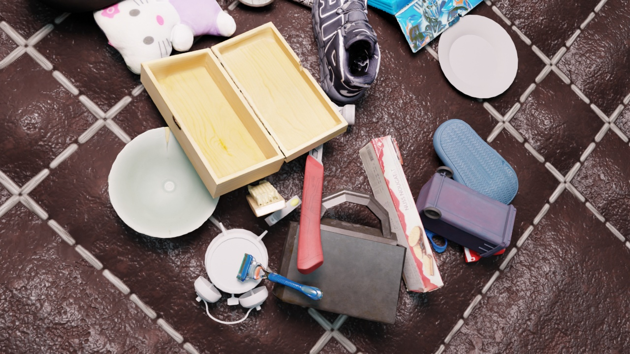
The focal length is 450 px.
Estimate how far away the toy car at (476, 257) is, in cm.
84.9
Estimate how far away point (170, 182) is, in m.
0.701
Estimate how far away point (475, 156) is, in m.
0.822
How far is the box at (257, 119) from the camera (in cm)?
74.4
